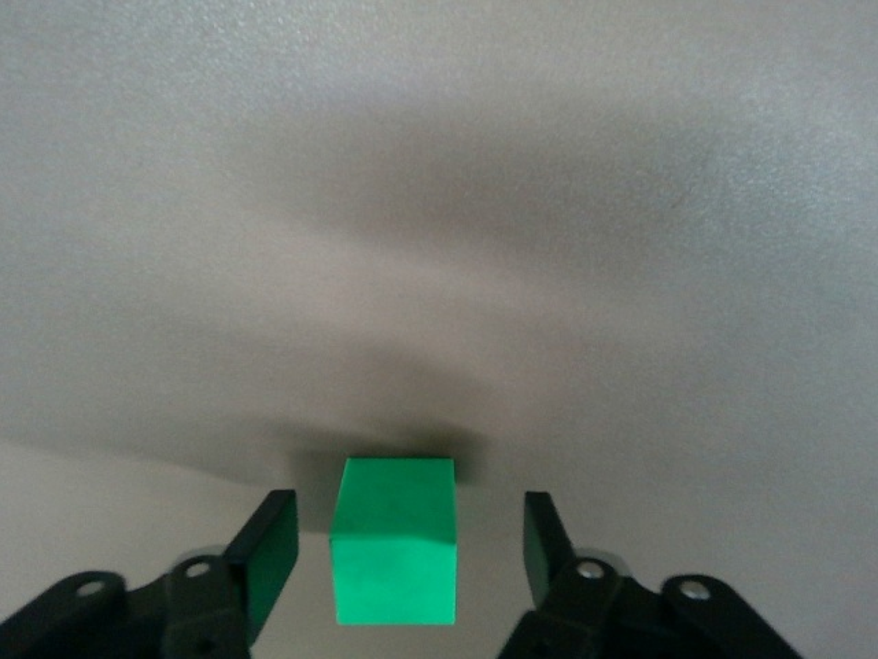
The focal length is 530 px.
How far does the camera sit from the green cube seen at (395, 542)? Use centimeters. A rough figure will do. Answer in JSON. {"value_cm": 14}
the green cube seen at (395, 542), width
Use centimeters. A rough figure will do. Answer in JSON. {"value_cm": 3}
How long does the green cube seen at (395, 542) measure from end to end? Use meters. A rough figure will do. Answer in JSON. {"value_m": 0.05}
